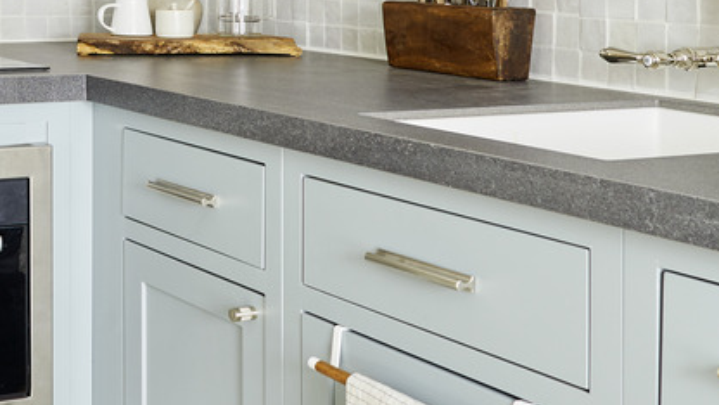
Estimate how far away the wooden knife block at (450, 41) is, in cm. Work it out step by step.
Endpoints: (384, 38), (532, 45)
Real size ≈ 27.3 cm
Size in pixels = sqrt((532 - 384)^2 + (45 - 38)^2) = 148 px
Focal length ≈ 1480 px
Distance = focal length * real size / size in pixels = 1480 * 27.3 / 148 = 273.0 cm
